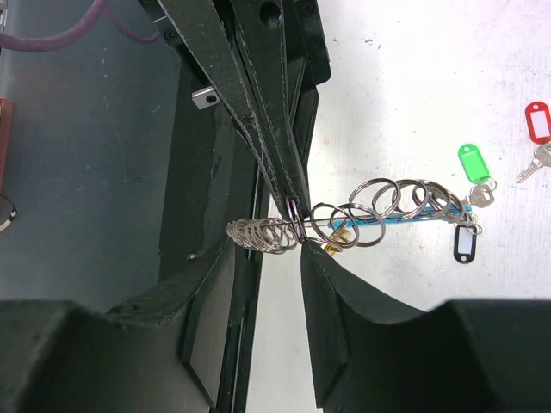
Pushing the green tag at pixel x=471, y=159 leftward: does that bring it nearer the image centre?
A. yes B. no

A. yes

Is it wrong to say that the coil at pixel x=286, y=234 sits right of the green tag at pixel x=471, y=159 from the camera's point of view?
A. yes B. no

A. yes

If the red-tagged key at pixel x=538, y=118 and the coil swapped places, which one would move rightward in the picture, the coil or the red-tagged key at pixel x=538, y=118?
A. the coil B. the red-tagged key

A. the coil

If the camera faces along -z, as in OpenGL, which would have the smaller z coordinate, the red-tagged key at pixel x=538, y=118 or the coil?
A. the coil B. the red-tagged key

B. the red-tagged key

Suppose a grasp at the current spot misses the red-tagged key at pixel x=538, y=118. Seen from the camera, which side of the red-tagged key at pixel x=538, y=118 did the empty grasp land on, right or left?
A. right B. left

B. left

